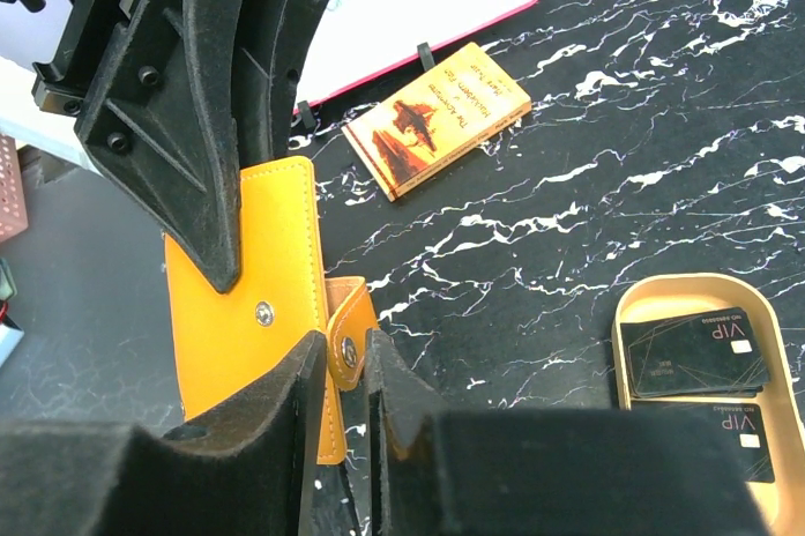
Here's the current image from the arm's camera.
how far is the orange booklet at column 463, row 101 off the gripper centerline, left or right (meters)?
right 0.114

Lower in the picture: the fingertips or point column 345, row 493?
Point column 345, row 493

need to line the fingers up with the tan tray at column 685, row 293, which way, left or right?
right

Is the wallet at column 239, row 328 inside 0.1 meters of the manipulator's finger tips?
Yes

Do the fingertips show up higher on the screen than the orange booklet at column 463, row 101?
No

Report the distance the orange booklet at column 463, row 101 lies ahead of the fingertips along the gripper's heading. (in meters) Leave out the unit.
0.400

